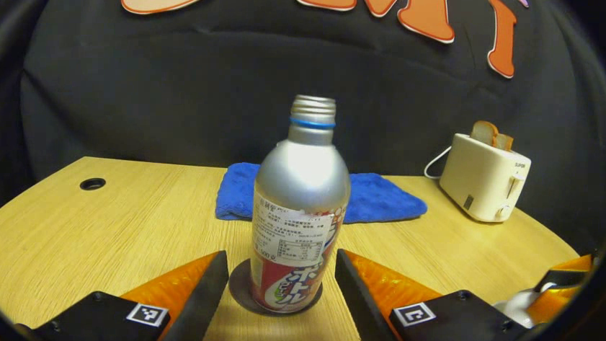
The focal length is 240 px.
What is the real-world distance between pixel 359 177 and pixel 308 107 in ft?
1.174

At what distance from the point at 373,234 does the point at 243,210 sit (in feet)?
0.589

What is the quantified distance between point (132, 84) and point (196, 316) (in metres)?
0.448

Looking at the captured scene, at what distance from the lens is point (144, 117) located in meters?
0.357

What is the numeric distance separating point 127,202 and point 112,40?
0.366 meters

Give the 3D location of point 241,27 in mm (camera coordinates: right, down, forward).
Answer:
(-99, -279, 314)

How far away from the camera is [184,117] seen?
0.374 metres

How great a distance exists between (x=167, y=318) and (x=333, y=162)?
0.115 meters

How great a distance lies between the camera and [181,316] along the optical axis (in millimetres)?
69

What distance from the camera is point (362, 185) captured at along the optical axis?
405 millimetres

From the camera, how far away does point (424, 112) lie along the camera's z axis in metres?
0.477

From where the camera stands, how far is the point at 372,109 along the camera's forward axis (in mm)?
439

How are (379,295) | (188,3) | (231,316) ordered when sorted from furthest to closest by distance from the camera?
(188,3) → (231,316) → (379,295)

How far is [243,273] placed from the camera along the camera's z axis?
192mm

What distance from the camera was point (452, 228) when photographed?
334 mm

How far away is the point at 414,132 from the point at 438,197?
18.2 cm

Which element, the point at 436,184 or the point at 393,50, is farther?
the point at 436,184

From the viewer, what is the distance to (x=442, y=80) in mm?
439

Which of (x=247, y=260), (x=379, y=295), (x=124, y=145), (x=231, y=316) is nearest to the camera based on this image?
(x=379, y=295)

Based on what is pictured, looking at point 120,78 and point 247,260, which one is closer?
point 247,260

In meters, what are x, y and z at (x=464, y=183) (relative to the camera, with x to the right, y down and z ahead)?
(0.355, 0.037, 0.414)

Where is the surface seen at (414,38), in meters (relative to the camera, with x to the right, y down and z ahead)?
(0.247, -0.306, 0.369)
